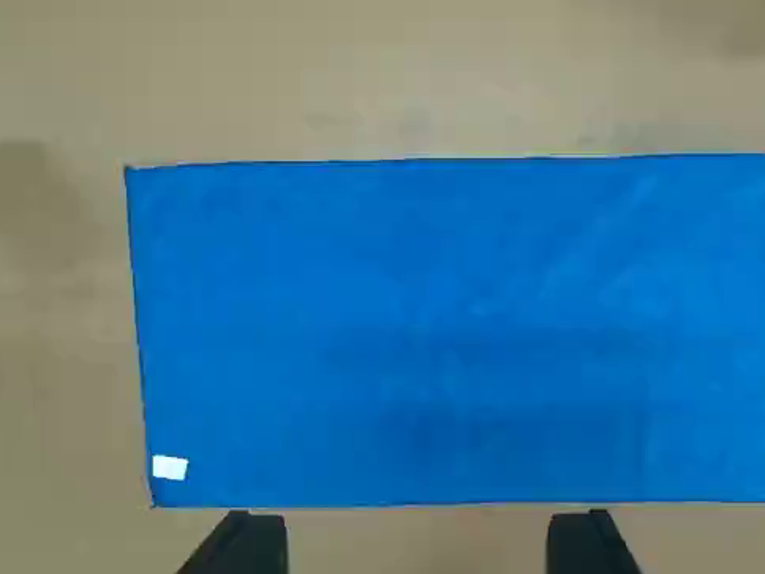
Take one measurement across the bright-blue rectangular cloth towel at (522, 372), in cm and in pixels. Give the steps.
True size: about 33.9 cm
Edge pixels: (520, 159), (524, 500)
Size in pixels = sqrt((524 - 520)^2 + (500 - 159)^2) = 341 px
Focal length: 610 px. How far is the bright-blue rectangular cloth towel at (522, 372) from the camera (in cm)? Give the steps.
Depth = focal length * true size / size in pixels = 610 * 33.9 / 341 = 60.6 cm
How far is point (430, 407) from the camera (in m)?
0.610
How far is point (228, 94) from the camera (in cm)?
56.2
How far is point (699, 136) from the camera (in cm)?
56.3
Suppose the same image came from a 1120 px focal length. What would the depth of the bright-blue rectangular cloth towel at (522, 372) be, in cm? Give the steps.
Depth = focal length * true size / size in pixels = 1120 * 33.9 / 341 = 111.3 cm
